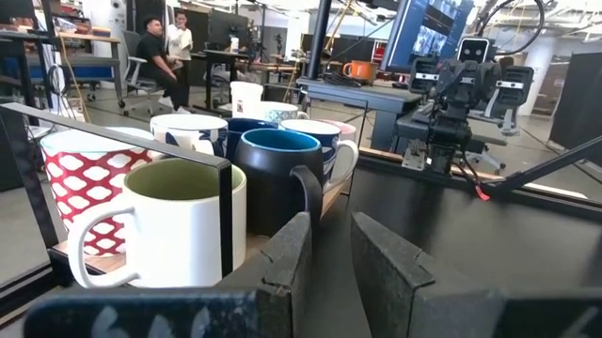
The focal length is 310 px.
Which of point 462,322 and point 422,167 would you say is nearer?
point 462,322

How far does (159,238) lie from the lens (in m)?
0.23

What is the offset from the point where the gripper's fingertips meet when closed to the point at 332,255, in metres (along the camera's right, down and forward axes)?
(0.026, 0.087, 0.276)

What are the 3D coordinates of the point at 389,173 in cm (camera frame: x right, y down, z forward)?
(20.1, 0.3, 71.1)

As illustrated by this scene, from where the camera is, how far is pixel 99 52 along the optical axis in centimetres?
455.1

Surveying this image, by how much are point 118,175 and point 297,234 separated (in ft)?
0.76

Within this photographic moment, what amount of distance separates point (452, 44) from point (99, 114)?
375.5cm

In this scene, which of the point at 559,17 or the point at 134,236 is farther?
the point at 559,17

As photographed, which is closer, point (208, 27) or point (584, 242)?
point (584, 242)

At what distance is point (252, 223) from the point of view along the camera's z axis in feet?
1.08

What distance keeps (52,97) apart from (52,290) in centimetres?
395.5

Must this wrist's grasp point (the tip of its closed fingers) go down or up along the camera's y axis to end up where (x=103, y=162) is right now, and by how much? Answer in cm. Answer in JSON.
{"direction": "up", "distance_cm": 2.7}

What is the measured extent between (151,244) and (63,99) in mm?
4007

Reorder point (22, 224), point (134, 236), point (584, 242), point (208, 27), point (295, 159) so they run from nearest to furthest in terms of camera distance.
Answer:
point (134, 236) → point (295, 159) → point (584, 242) → point (22, 224) → point (208, 27)

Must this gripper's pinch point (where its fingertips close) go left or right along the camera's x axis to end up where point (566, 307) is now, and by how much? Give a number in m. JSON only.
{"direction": "right", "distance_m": 0.021}

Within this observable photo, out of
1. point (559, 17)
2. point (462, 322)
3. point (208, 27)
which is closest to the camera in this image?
point (462, 322)

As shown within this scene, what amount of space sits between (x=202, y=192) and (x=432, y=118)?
22.38 inches

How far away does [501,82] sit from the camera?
507 mm

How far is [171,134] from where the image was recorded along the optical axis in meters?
0.32

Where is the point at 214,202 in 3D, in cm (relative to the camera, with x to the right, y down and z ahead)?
(-6.6, 2.3, 22.7)

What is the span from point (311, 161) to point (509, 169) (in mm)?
3324

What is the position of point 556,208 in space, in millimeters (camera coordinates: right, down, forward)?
(515, 75, 613)

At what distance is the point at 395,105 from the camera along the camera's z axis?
41.20 inches

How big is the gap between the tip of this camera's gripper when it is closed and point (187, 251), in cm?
16.2

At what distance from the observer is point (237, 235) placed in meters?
0.25

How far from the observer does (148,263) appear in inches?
9.42

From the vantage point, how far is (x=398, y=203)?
56.1 cm
